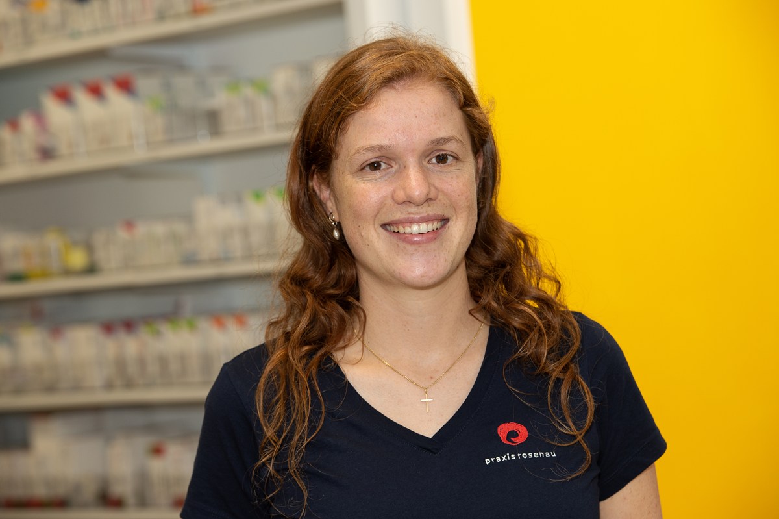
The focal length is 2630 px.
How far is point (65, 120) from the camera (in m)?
4.66
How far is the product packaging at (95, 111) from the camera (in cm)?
462.9
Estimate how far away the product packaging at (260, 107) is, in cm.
435.6
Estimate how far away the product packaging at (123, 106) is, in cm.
457.6
